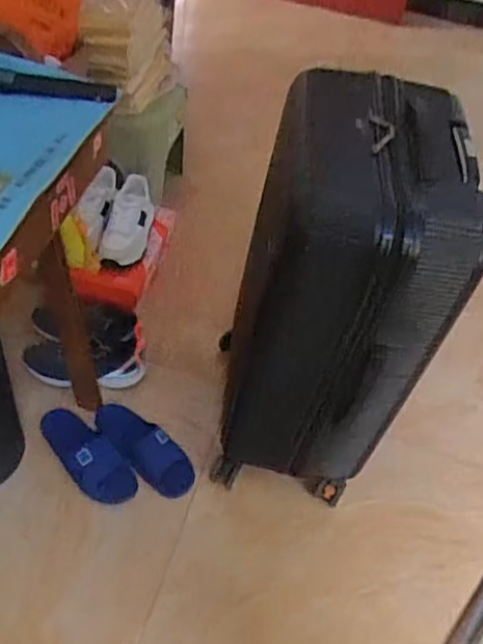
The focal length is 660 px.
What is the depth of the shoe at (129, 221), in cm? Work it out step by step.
Opposite edges: (140, 175), (118, 267)
Real span parallel to the image plane: about 22.3 cm
Span in pixels = sqrt((140 - 118)^2 + (267 - 175)^2) = 95 px
Depth = focal length * real span / span in pixels = 660 * 22.3 / 95 = 154.9 cm
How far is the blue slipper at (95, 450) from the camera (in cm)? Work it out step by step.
Opposite edges: (49, 411), (125, 502)
Real span parallel to the image plane: about 25.7 cm
Span in pixels = sqrt((125 - 49)^2 + (502 - 411)^2) = 119 px
Depth = focal length * real span / span in pixels = 660 * 25.7 / 119 = 142.5 cm
